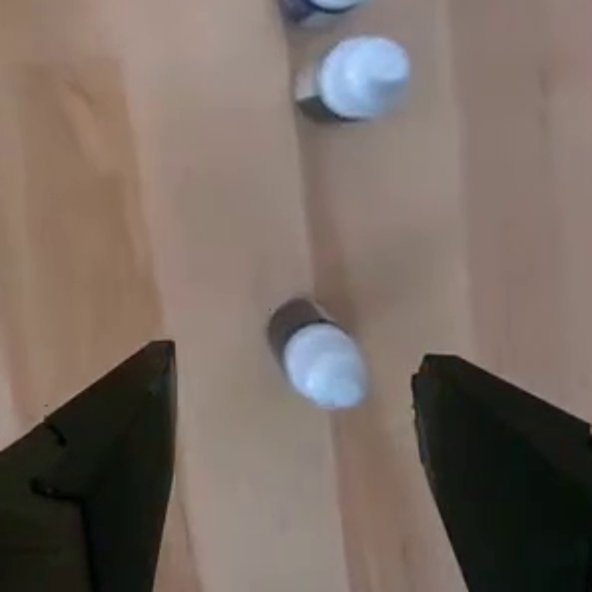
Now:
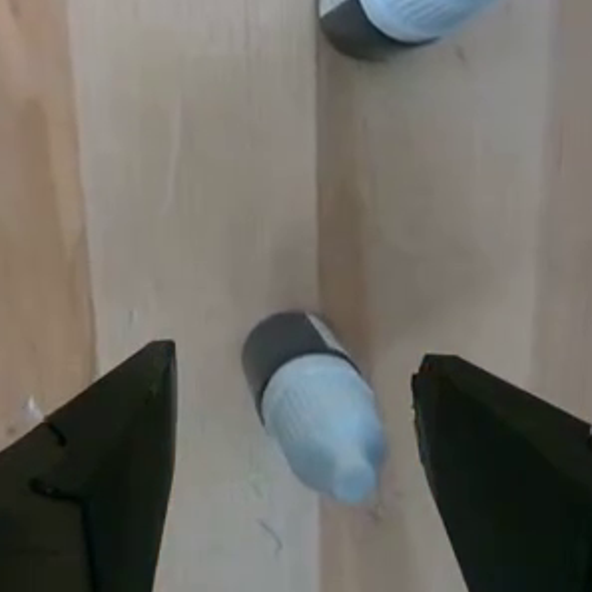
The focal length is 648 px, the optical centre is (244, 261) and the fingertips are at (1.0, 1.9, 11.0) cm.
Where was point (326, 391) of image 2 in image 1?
[324, 347]
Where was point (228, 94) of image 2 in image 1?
[240, 156]
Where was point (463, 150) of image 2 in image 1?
[404, 175]
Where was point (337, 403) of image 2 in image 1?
[333, 354]
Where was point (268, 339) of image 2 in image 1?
[282, 320]
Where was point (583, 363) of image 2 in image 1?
[507, 316]
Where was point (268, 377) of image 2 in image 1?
[284, 344]
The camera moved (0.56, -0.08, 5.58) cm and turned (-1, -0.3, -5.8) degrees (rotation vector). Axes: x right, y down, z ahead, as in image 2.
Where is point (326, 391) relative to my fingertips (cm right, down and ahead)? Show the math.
Match in image 1: (324, 347)
Lens distortion: small
With the camera's turn undone = (324, 347) rotated by (1, 0.3, 5.8) degrees = (319, 343)
Shift in y = 343 - 391 = -48 px
Pixels from centre = 343 - 261 = 82 px
Depth = (focal length · move down - pixels from centre · move ahead) / shift = (648 · (-0.08) - 82 · 5.58) / (-48) = (-51.84 - 457.56) / (-48) = -509.4 / (-48) = 10.6 cm
Right of the camera = (x - centre x) · depth / focal length = (326 - 244) · 10.6 / 648 = 1.3 cm
Down from the camera = (y - centre y) · depth / focal length = (391 - 261) · 10.6 / 648 = 2.1 cm
Offset = (right, down, depth) - fingertips = (1.3, 2.1, 10.6) - (1.0, 1.9, 11.0) = (0.3, 0.2, -0.4) cm
Between the fingers? yes
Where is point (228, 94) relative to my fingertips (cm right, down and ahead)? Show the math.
Match in image 1: (240, 156)
Lens distortion: small
With the camera's turn undone = (240, 156) rotated by (1, 0.3, 5.8) degrees = (255, 145)
Shift in y = 145 - 94 = 51 px
Pixels from centre = 145 - 261 = -116 px
Depth = (focal length · move down - pixels from centre · move ahead) / shift = (648 · (-0.08) - (-116) · 5.58) / 51 = (-51.84 - (-647.28)) / 51 = 595.44 / 51 = 11.7 cm
Right of the camera = (x - centre x) · depth / focal length = (228 - 244) · 11.7 / 648 = -0.3 cm
Down from the camera = (y - centre y) · depth / focal length = (94 - 261) · 11.7 / 648 = -3.0 cm
Offset = (right, down, depth) - fingertips = (-0.3, -3.0, 11.7) - (1.0, 1.9, 11.0) = (-1.3, -4.9, 0.7) cm
Between the fingers? no
